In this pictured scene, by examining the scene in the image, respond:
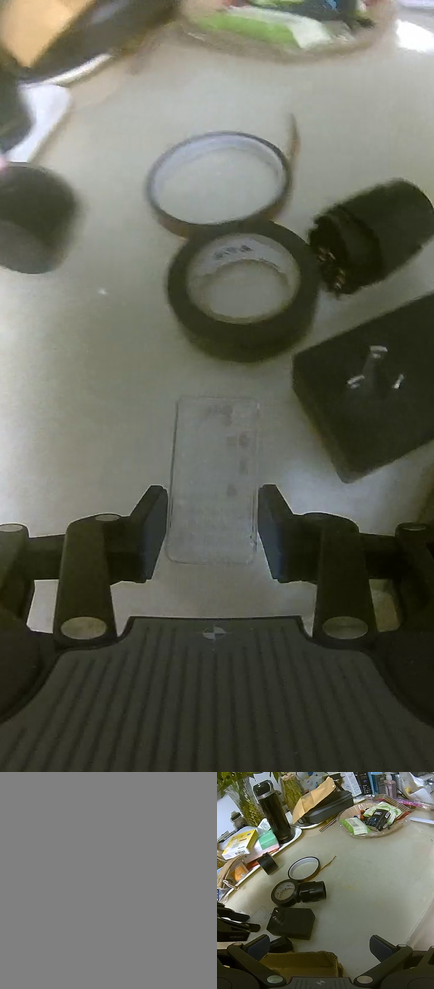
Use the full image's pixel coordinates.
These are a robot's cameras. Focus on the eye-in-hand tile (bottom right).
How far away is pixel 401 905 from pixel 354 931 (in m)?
0.10

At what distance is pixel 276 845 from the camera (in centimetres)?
49.5

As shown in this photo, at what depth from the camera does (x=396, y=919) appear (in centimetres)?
25.0

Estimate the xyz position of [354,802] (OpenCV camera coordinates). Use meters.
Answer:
(0.131, -0.349, 0.608)

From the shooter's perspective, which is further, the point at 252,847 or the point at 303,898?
the point at 252,847

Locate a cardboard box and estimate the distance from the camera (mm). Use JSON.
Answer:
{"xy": [302, 961], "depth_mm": 196}

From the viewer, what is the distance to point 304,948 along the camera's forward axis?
0.845 ft

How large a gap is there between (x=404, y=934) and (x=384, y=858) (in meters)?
0.20

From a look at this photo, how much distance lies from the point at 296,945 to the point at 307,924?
5.1cm

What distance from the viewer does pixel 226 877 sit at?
1.249ft

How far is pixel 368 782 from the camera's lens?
0.61m

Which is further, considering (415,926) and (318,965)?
(415,926)

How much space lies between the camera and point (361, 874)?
344mm

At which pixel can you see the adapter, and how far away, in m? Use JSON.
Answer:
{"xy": [292, 923], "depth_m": 0.263}

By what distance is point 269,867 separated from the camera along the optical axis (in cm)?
40.5

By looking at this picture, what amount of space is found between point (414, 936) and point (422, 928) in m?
0.02

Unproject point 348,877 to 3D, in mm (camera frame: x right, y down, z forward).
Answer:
(52, -8, 349)

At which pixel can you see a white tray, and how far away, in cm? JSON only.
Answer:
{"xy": [298, 834], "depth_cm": 53.8}

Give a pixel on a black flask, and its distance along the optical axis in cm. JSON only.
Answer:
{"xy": [275, 814], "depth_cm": 45.9}

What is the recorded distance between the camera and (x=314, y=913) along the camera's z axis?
0.928ft

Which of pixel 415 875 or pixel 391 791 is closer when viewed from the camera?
pixel 415 875
